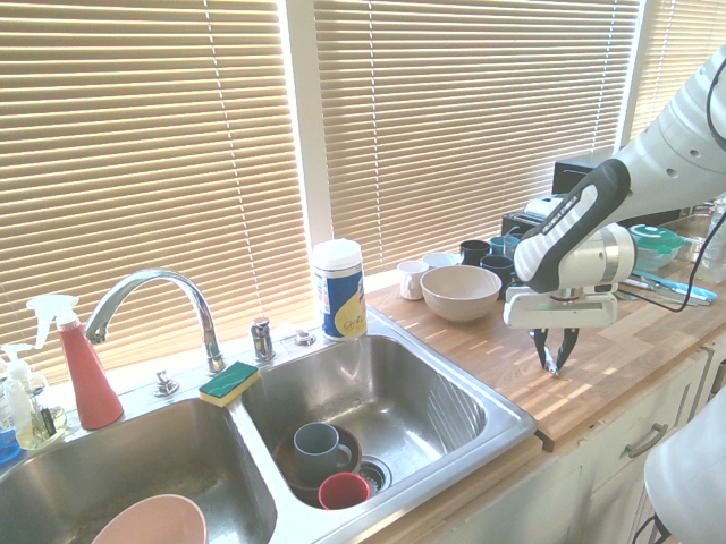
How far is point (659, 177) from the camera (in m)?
0.492
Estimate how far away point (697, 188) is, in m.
0.482
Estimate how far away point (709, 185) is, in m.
0.475
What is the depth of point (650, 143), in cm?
49.7
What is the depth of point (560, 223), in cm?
60.8
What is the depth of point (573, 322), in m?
0.835
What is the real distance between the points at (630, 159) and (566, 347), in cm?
45.1
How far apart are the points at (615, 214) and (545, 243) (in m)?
0.113
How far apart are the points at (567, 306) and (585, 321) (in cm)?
4.6
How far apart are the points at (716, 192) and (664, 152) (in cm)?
7.3
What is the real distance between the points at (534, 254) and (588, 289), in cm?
19.6
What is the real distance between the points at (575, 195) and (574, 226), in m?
0.039
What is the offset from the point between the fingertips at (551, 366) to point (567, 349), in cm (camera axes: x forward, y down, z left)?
-3.0, -3.9, -1.8
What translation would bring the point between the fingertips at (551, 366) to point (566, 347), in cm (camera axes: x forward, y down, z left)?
-3.2, -4.4, -1.5
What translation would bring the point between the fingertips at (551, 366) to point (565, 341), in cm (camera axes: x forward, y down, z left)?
-3.0, -5.4, -1.4
